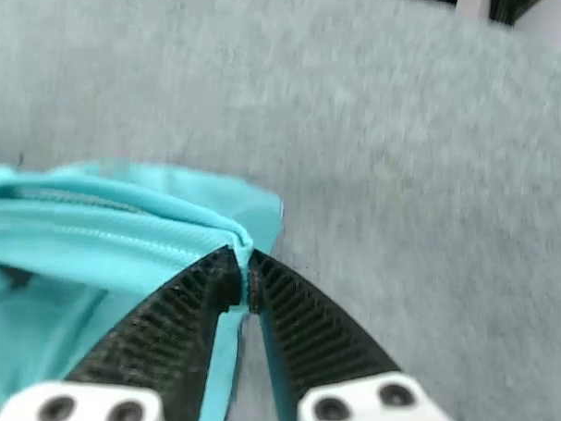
depth check: the point at <119, 383> vs the point at <483, 142>, which is farther
A. the point at <483, 142>
B. the point at <119, 383>
Answer:
A
Camera-wise, the point at <282, 279> or the point at <64, 25>, which is closer?
A. the point at <282, 279>
B. the point at <64, 25>
Answer:
A
How far off is the point at <285, 257> from whoever took this picture?
A. 14.5 cm
B. 30.9 cm
Answer:
B
Say the depth of the point at <262, 275>.
A. 12.4 cm
B. 6.8 cm
Answer:
A
From this vantage point, how far off is the point at <96, 44>?
A. 32.6 cm
B. 46.8 cm
C. 22.7 cm
Answer:
A
Using depth, how far is the point at <483, 142> from the point at <285, 257>?
A. 4.8 cm
B. 9.3 cm
C. 2.5 cm
D. 18.1 cm
Answer:
D
